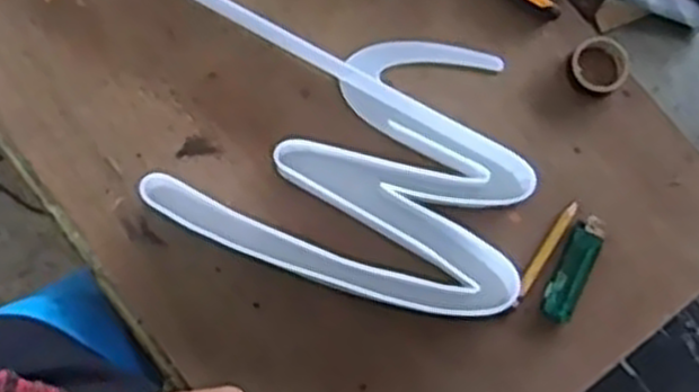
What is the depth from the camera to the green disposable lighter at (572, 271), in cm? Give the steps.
Edges: (595, 218), (549, 321)
Physical size parallel to the image plane ~ 8.5 cm
Size in pixels = sqrt((595 - 549)**2 + (321 - 218)**2) = 113 px
Focal length ~ 890 px
Depth = focal length * physical size / size in pixels = 890 * 8.5 / 113 = 66.9 cm
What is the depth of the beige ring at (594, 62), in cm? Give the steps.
Edges: (566, 66), (630, 66)
Physical size parallel to the image plane ~ 4.9 cm
Size in pixels = 630 - 566 = 64 px
Depth = focal length * physical size / size in pixels = 890 * 4.9 / 64 = 68.1 cm
